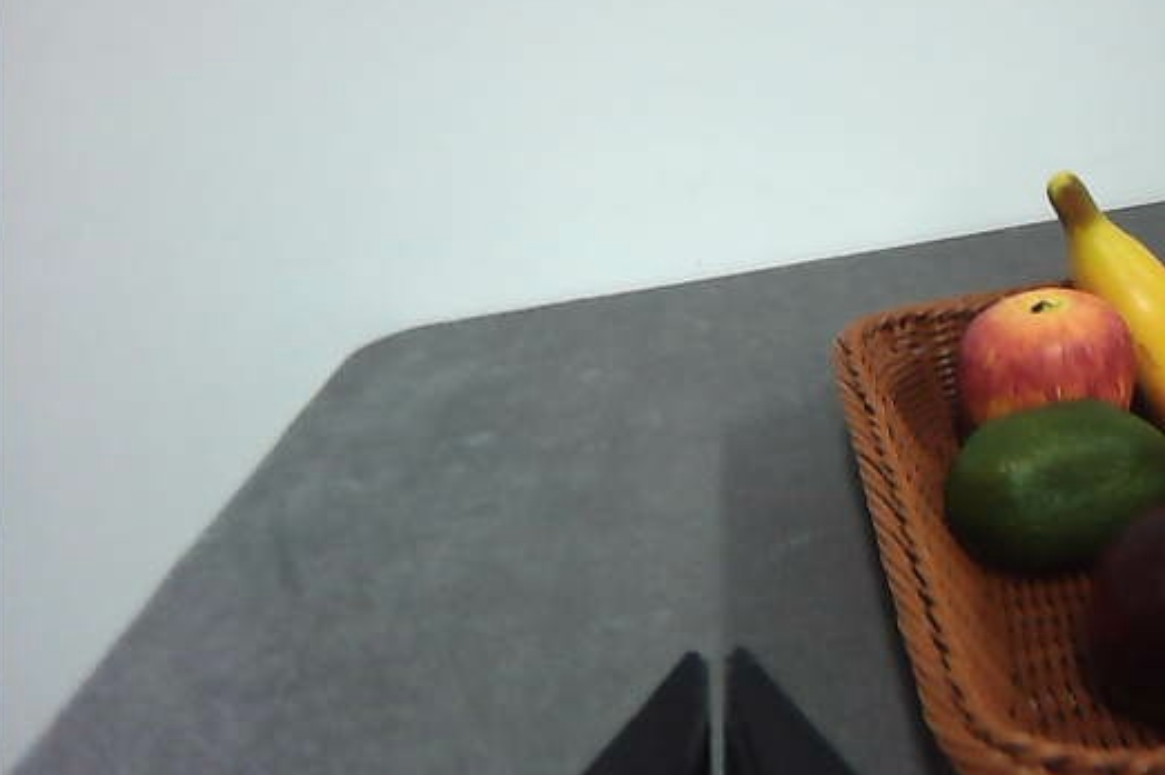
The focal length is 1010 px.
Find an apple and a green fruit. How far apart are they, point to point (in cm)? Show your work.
Apple: at (1045, 346), depth: about 38.2 cm
Green fruit: at (1050, 479), depth: about 33.3 cm
Offset in the image plane: about 5.1 cm
Depth offset = 38.2 - 33.3 = 4.9 cm
Distance = sqrt(offset in the image plane^2 + depth offset^2) = sqrt(5.1^2 + 4.9^2) = 7.1 cm
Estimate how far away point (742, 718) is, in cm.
10.3
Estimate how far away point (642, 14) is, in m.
0.655
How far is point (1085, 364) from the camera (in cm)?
37.9
